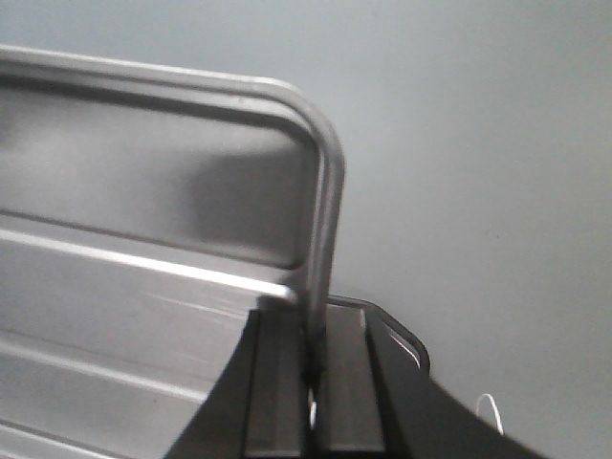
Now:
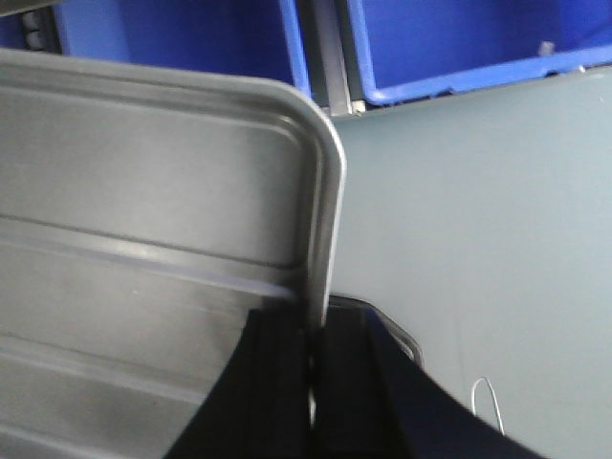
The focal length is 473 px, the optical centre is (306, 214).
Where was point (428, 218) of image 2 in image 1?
[433, 219]
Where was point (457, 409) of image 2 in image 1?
on the gripper
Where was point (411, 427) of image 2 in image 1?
on the gripper
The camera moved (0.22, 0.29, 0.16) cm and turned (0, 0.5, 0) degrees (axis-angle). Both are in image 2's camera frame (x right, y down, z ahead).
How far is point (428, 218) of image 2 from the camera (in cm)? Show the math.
In image 1: (433, 219)
Lens distortion: small
With the camera's turn undone = (433, 219) rotated by (0, -0.5, 0) degrees = (429, 219)
Parallax in x = 429 − 428 = 1 px, too small to triangulate
Estimated depth ≈ 91.8 cm
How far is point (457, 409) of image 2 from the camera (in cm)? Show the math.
In image 1: it moves with the camera, so can't triangulate
Estimated depth ≈ 7.3 cm
